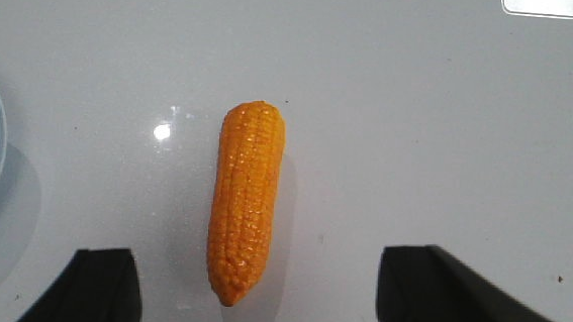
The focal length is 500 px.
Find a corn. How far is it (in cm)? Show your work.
Position in the image: (253, 133)
Endpoints: (232, 304), (256, 101)
Apparent size = √((256 - 232)² + (304 - 101)²) = 204 px
Real size ≈ 13.1 cm
Distance = focal length · real size / apparent size = 500 · 13.1 / 204 = 32.1 cm
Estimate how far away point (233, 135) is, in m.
0.324
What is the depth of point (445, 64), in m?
0.400
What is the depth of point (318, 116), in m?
0.379
